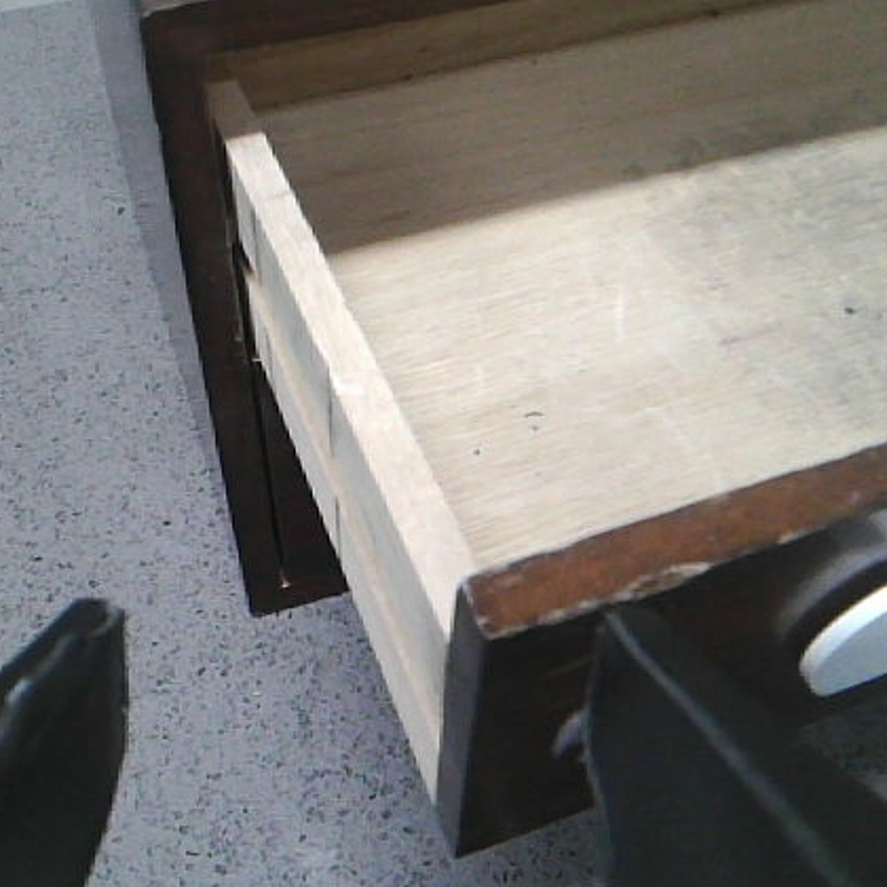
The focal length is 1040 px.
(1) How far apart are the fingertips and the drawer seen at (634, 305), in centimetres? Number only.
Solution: 17.7
